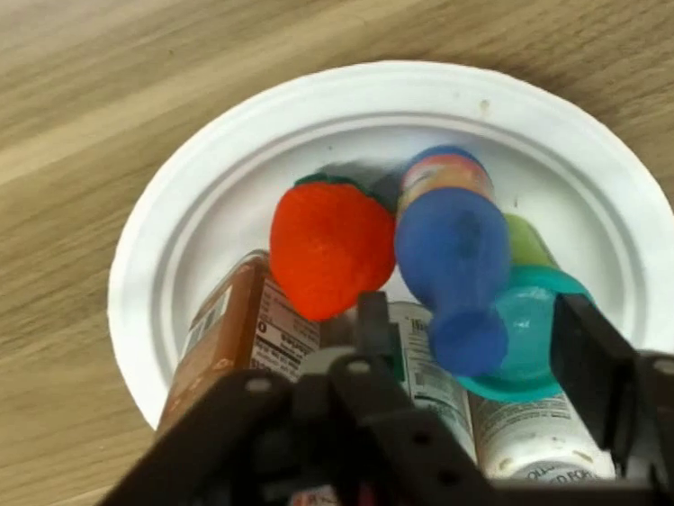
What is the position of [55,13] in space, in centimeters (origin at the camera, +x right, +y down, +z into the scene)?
(-9.1, -7.8, 21.6)

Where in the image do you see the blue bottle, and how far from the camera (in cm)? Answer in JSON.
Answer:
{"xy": [454, 253], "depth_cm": 16.3}

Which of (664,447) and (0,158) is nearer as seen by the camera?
(664,447)

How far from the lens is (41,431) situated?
1.020ft

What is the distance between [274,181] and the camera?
24.1 centimetres

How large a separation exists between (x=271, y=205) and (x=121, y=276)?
6.1 cm

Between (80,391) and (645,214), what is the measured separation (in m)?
0.244

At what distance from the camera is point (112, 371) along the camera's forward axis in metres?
0.292

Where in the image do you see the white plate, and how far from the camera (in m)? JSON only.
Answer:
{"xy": [404, 82], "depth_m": 0.203}

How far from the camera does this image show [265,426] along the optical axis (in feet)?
0.366

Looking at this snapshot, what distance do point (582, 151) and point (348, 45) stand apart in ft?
0.277

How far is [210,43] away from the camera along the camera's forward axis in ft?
0.719

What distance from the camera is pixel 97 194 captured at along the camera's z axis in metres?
0.249

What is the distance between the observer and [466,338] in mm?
156

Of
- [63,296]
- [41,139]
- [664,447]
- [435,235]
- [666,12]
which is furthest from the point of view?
[63,296]

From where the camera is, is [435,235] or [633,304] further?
[633,304]

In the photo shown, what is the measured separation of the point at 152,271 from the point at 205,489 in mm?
165

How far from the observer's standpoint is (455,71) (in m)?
0.201

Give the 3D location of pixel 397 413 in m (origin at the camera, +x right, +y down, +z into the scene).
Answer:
(0.009, 0.025, 0.104)
